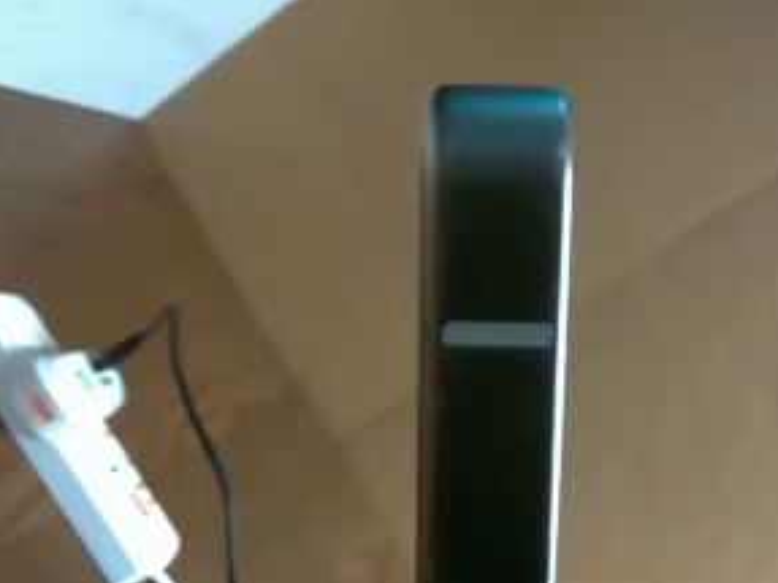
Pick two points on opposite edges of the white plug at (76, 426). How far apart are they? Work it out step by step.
Actual size ≈ 7.0 cm
Opposite edges: (27, 460), (122, 396)
Size in pixels = √((122 - 27)² + (460 - 396)²) = 115 px
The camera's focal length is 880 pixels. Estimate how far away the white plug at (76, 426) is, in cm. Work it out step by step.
Depth = focal length × actual size / size in pixels = 880 × 7.0 / 115 = 53.6 cm
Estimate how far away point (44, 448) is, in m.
0.557
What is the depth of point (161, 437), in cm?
71.1
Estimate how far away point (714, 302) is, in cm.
90.1
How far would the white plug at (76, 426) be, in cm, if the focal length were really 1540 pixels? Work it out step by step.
Depth = focal length × actual size / size in pixels = 1540 × 7.0 / 115 = 93.7 cm
